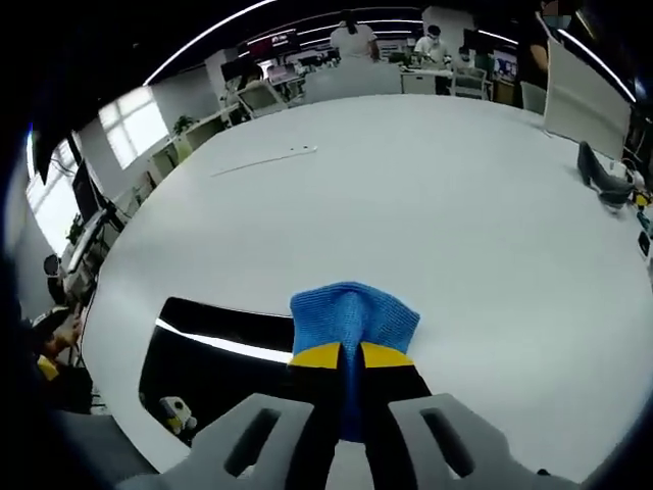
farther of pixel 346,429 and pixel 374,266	pixel 374,266
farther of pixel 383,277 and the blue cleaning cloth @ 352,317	pixel 383,277
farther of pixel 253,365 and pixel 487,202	pixel 487,202
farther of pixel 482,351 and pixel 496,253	pixel 496,253
